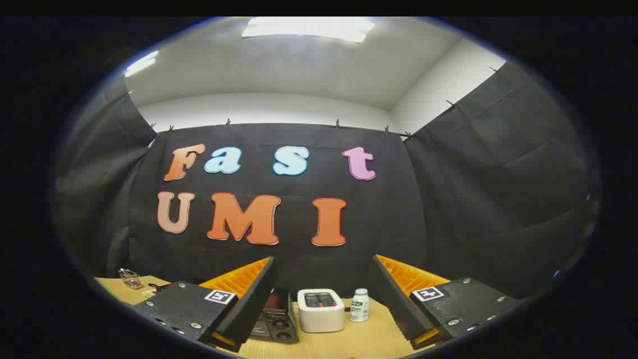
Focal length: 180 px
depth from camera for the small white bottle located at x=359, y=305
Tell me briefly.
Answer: Along the camera's viewing axis, the small white bottle located at x=359, y=305 is 413 mm out.
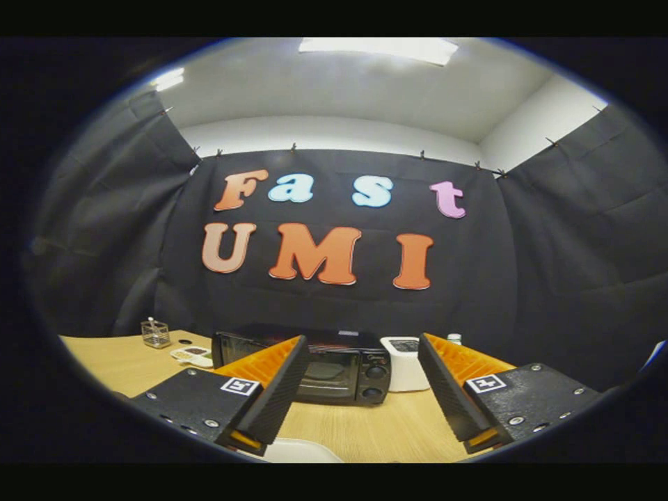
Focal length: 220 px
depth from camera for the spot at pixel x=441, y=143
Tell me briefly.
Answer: Along the camera's viewing axis, the spot at pixel x=441, y=143 is 1827 mm out.
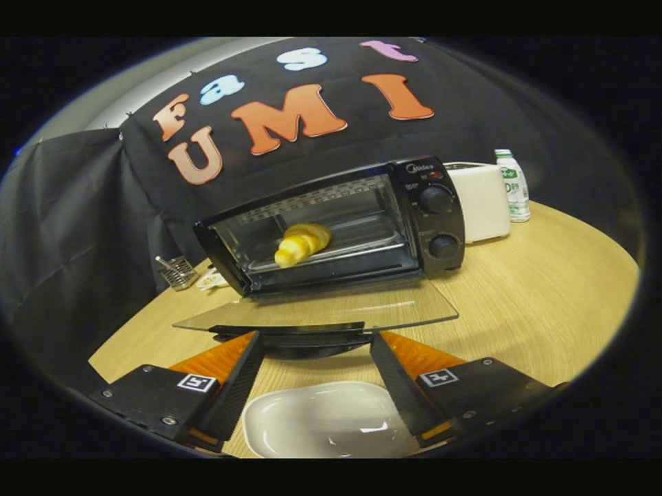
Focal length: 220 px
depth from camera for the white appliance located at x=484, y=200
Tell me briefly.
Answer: Along the camera's viewing axis, the white appliance located at x=484, y=200 is 301 mm out.
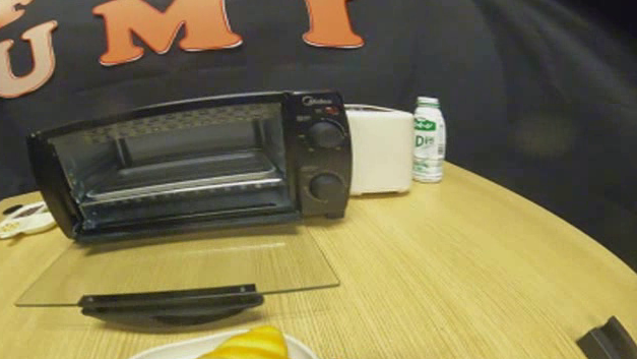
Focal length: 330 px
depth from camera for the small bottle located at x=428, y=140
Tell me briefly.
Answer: Along the camera's viewing axis, the small bottle located at x=428, y=140 is 566 mm out.
